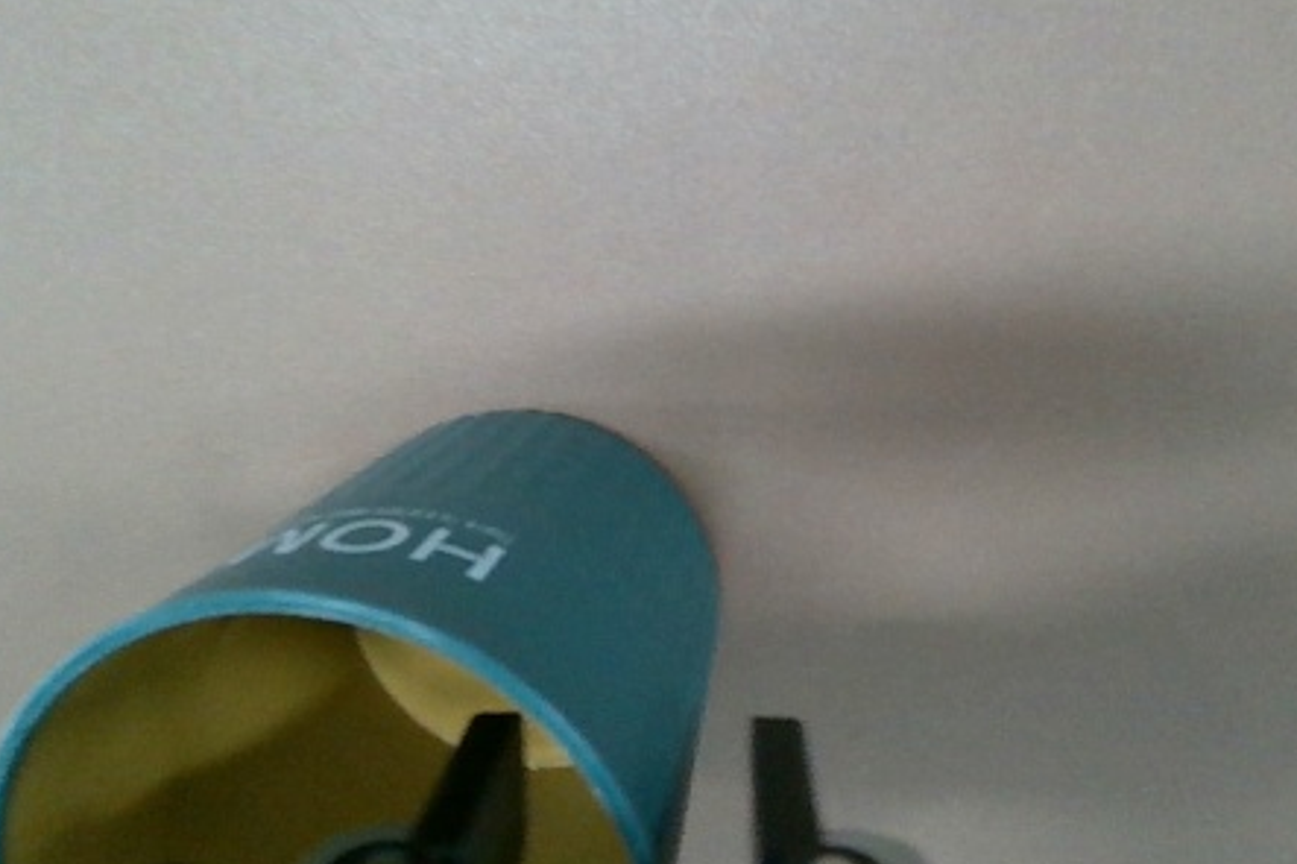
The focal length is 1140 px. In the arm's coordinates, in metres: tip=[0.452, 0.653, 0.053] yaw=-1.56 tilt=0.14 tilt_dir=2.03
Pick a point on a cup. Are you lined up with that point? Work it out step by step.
Cup: pixel (519, 575)
Where the gripper would land: (695, 623)
Gap right in the image ≈ -0.015 m
Gap up in the image ≈ 0.034 m
Image right, in the arm's axes = (cos(yaw), sin(yaw)) = (cos(-1.56), sin(-1.56)) = (0.011, -1.000)
Image up, in the arm's axes = (-sin(yaw), cos(yaw)) = (1.000, 0.011)
Move = gap right · image right + gap up · image up = -0.015 · (0.011, -1.000) + 0.034 · (1.000, 0.011) = (0.034, 0.015) m
New position = tip + move = (0.452, 0.653) + (0.034, 0.015) = (0.486, 0.668) m
Length of the move = √(0.034² + 0.015²) = 0.037 m
Lined up (within 0.02 m)? 0.037 ≥ 0.02, so no
